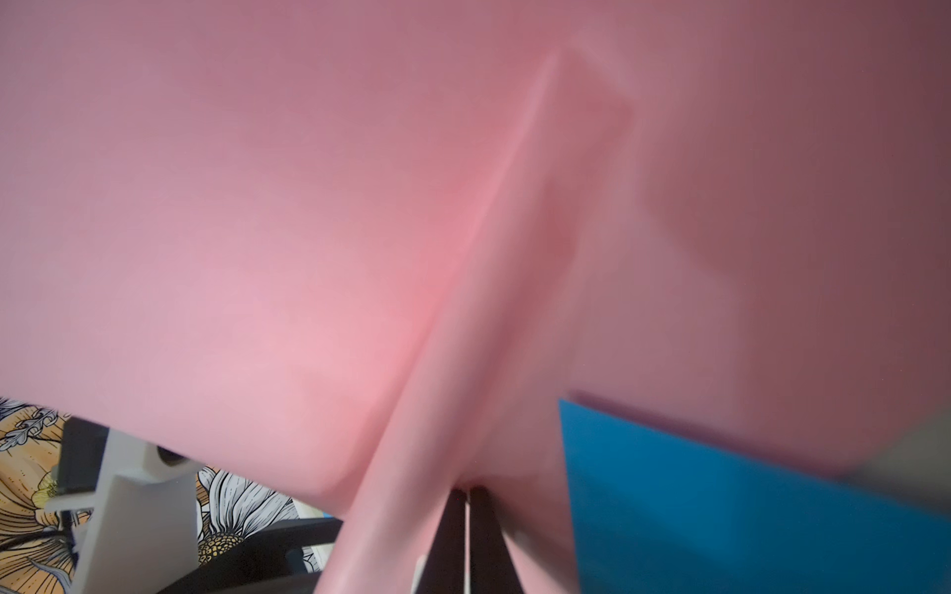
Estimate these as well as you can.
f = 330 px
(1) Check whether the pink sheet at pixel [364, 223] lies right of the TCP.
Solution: No
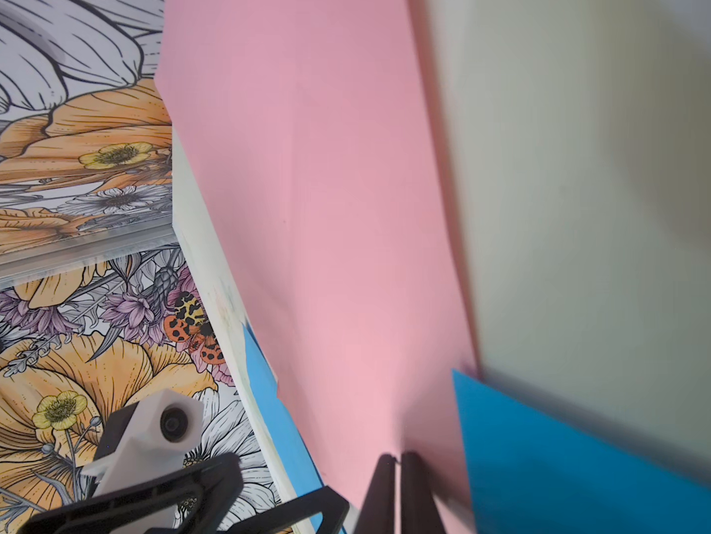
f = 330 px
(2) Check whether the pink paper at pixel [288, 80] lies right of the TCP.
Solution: No
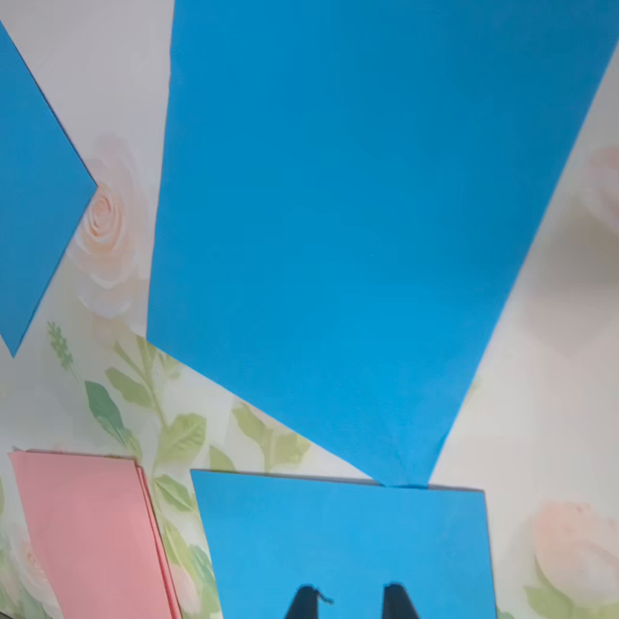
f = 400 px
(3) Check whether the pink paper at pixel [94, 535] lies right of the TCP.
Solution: No
